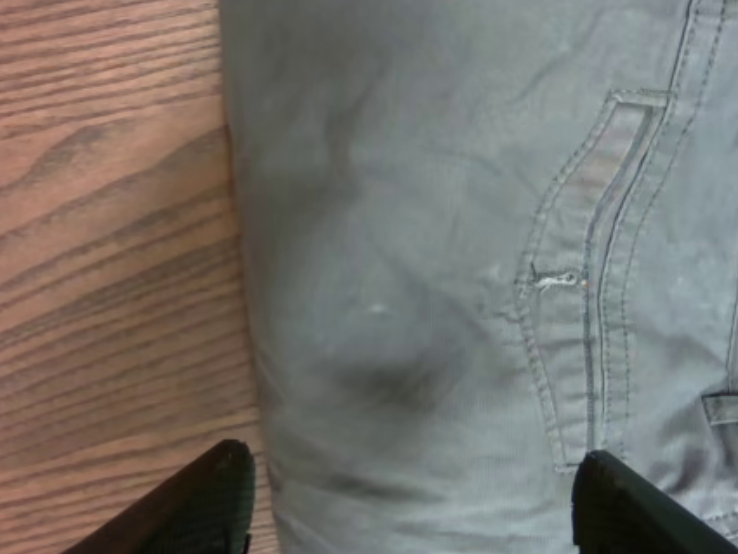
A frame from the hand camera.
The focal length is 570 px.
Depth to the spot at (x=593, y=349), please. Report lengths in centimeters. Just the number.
22.9
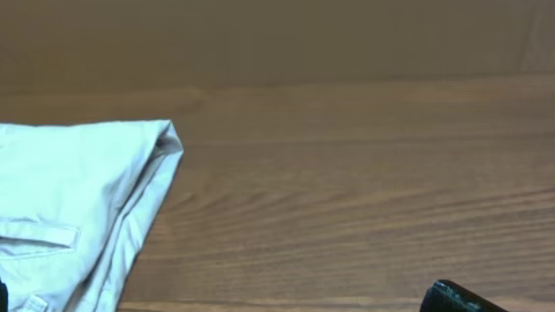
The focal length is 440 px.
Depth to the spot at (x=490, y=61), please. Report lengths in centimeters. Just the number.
62.8
